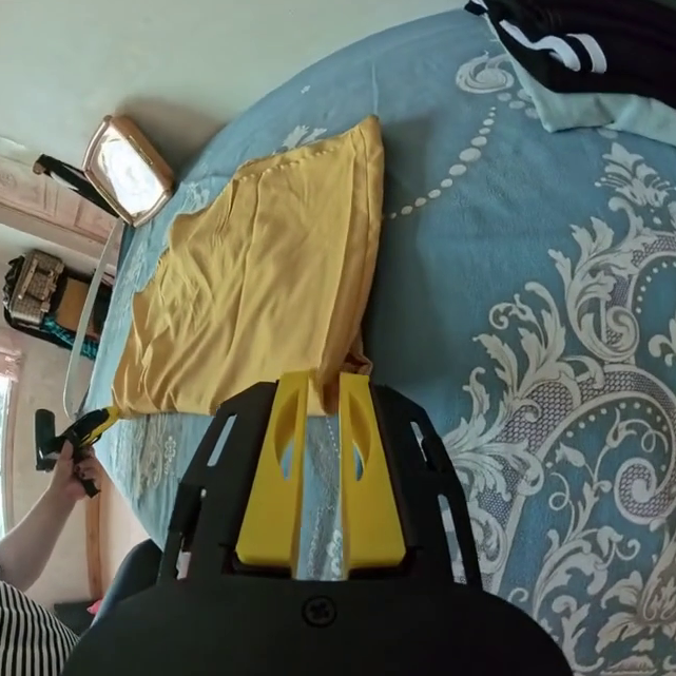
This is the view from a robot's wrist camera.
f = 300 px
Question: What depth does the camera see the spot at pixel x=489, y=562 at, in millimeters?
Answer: The depth is 130 millimeters.

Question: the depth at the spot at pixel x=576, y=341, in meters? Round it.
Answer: The camera is 0.15 meters from the spot at pixel x=576, y=341.

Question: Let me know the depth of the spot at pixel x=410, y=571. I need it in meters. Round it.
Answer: Roughly 0.05 meters.

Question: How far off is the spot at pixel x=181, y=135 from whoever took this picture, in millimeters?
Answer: 769 millimeters or so.

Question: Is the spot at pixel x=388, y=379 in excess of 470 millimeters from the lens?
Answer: No

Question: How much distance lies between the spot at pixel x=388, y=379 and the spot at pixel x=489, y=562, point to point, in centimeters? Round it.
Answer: About 14 centimeters, straight-line.

